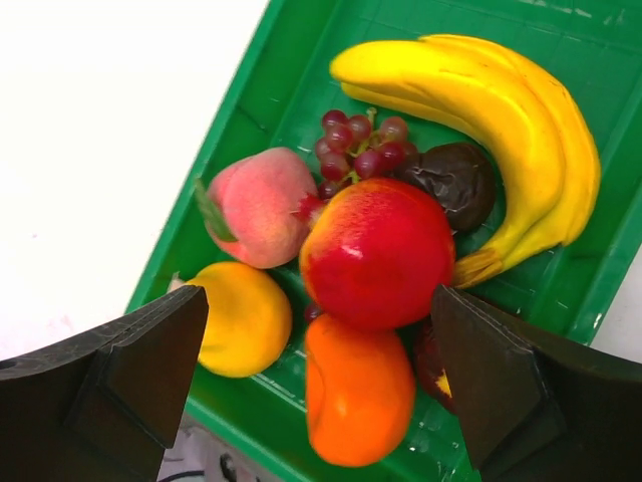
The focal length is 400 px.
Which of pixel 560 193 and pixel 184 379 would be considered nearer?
pixel 184 379

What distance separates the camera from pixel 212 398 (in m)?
0.249

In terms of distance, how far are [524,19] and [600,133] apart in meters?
0.093

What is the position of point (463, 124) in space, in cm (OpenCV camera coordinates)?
(8.6, -6.9, 23.4)

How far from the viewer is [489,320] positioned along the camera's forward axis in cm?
10.4

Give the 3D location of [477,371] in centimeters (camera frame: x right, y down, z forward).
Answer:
(4.4, 3.6, 10.8)

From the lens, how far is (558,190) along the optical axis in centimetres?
19.3

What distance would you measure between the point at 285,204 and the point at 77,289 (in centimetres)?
23.8

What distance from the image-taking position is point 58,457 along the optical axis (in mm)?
68

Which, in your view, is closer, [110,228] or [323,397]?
[323,397]

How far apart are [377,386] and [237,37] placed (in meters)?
0.300

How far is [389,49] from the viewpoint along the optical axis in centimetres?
21.4

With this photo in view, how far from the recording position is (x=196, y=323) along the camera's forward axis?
0.458 feet

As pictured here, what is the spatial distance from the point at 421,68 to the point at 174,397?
7.49 inches

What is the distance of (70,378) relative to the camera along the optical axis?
0.230 ft

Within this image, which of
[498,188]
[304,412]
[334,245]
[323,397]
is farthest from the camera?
[304,412]

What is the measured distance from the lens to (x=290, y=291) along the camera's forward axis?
0.937 ft

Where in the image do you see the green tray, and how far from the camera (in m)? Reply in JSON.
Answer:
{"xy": [292, 90], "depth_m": 0.297}
